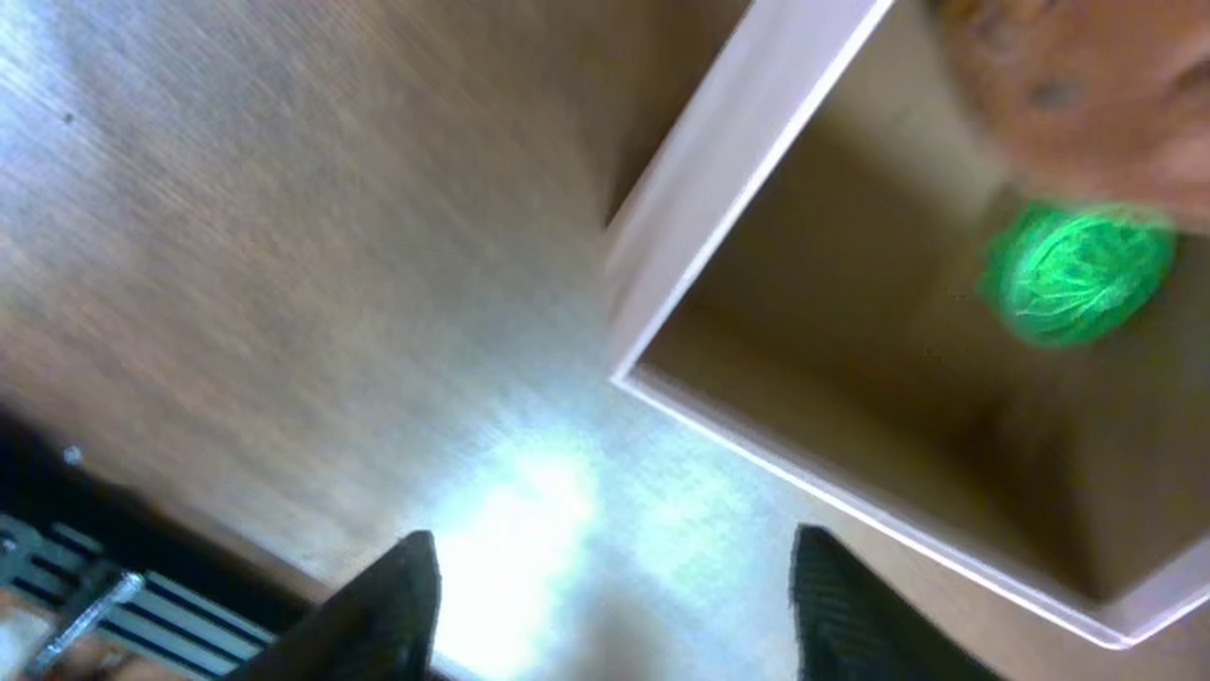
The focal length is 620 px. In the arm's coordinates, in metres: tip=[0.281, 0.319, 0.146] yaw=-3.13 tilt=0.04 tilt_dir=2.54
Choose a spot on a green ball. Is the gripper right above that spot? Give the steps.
Green ball: pixel (1078, 261)
Where the gripper would land: (589, 252)
Offset right in the picture ≈ 0.170 m
Offset up in the picture ≈ 0.005 m
Picture right, in the arm's axes = (cos(yaw), sin(yaw)) = (cos(-3.13), sin(-3.13)) = (-1.000, -0.012)
Picture up, in the arm's axes = (-sin(yaw), cos(yaw)) = (0.012, -1.000)
Move = offset right × picture right + offset up × picture up = 0.170 × (-1.000, -0.012) + 0.005 × (0.012, -1.000) = (-0.170, -0.007) m
Goal = tip + move = (0.281, 0.319) + (-0.170, -0.007) = (0.111, 0.312) m
Distance to move = √((-0.170)² + (-0.007)²) = 0.170 m
Lined up (within 0.02 m)? 0.170 ≥ 0.02, so no
